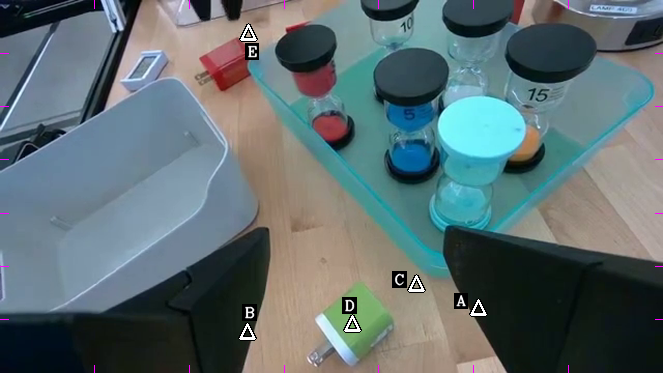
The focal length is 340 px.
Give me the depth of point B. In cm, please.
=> 8.5
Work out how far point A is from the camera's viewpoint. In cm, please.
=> 8.9
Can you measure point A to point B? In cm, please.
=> 6.1
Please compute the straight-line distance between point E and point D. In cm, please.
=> 41.5
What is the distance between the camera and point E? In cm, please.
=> 46.4
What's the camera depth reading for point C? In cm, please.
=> 23.7
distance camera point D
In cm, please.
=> 20.0
